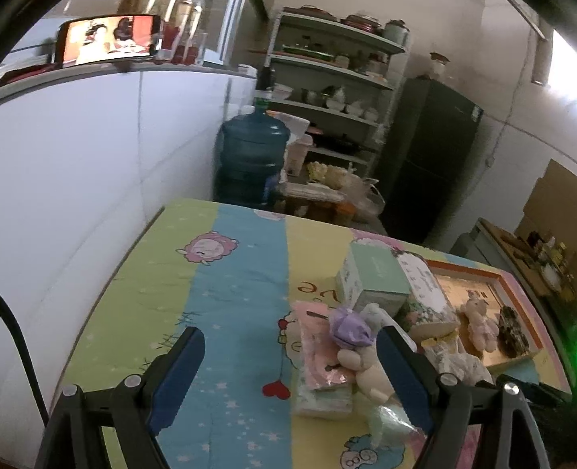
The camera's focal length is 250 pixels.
lens-to-point at (103, 325) distance	21.4 cm.
more remote of the point at (152, 387) and the point at (447, 155)	The point at (447, 155).
the point at (109, 348) distance from viewpoint	19.4 cm.
